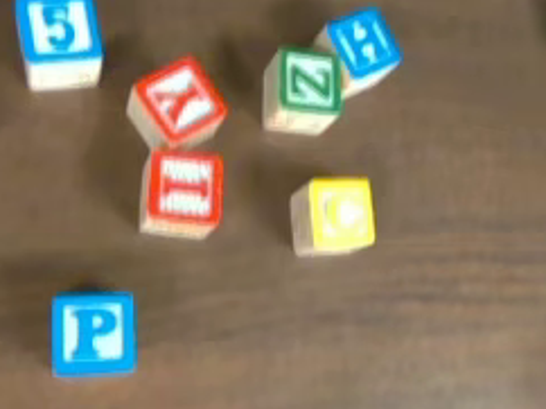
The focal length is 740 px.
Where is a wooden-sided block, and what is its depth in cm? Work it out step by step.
Location: (174, 105)
Endpoints: (153, 74), (198, 142)
Apparent size = √((198 − 153)² + (142 − 74)²) = 82 px
Physical size ≈ 3.4 cm
Depth = focal length × physical size / apparent size = 740 × 3.4 / 82 = 30.7 cm
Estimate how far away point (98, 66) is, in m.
0.313
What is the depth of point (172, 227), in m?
0.314
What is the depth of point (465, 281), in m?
0.390
